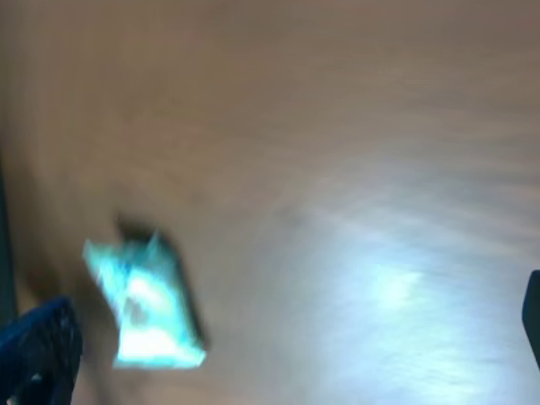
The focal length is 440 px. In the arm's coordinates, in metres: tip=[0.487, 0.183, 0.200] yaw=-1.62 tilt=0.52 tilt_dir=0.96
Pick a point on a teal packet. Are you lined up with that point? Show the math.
Teal packet: at (136, 267)
Going straight down, the gripper lands at: (430, 168)
Error right in the picture ≈ -0.237 m
Error up in the picture ≈ -0.105 m
Picture right, in the arm's axes = (cos(yaw), sin(yaw)) = (cos(-1.62), sin(-1.62)) = (-0.049, -0.999)
Picture up, in the arm's axes = (-sin(yaw), cos(yaw)) = (0.999, -0.049)
Move = error right · picture right + error up · picture up = -0.237 · (-0.049, -0.999) + (-0.105) · (0.999, -0.049) = (-0.093, 0.242) m
Target = tip + move = (0.487, 0.183) + (-0.093, 0.242) = (0.394, 0.425) m
Distance to move = √((-0.093)² + 0.242²) = 0.259 m
Lined up (within 0.02 m)? 0.259 ≥ 0.02, so no
